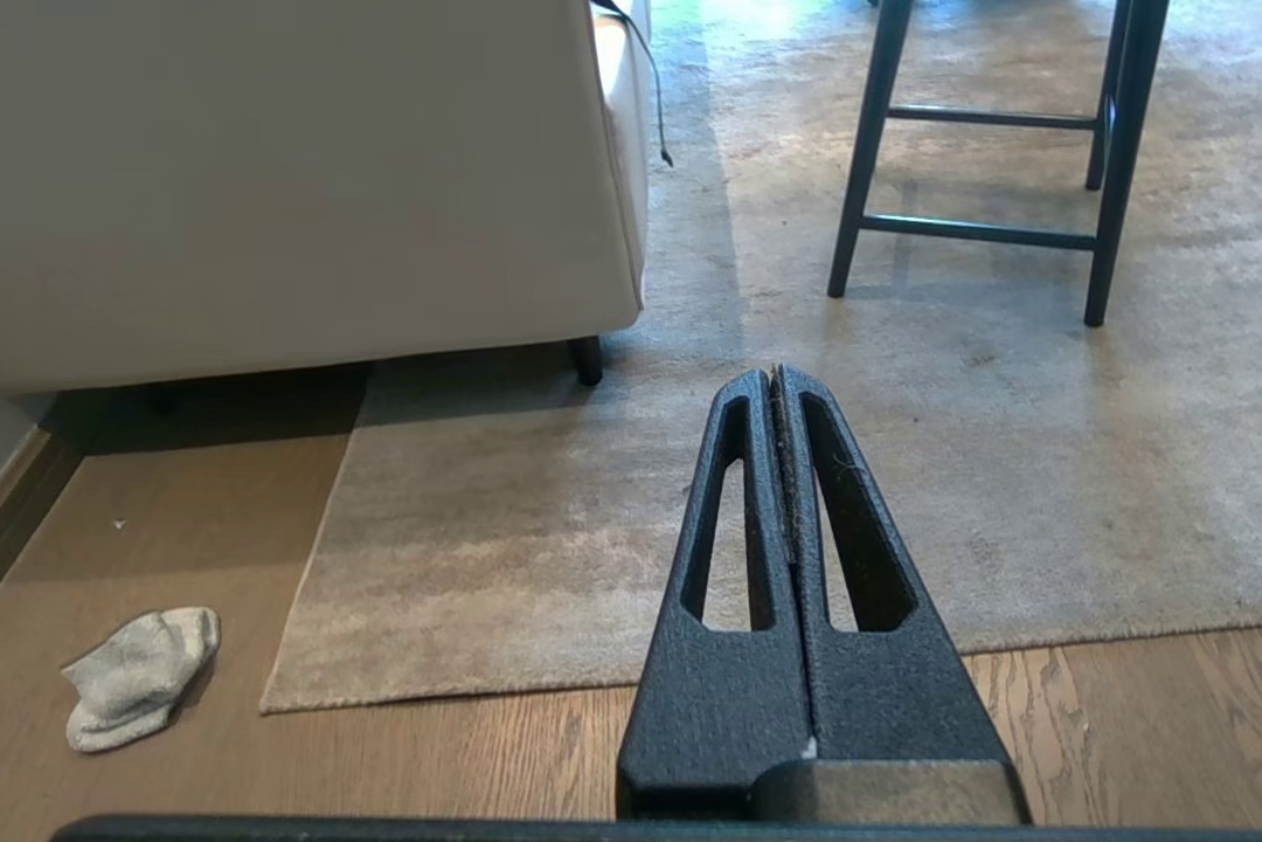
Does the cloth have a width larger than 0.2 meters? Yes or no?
No
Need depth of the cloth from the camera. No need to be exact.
That's 0.78 meters.
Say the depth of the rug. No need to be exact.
Somewhere near 0.92 meters.
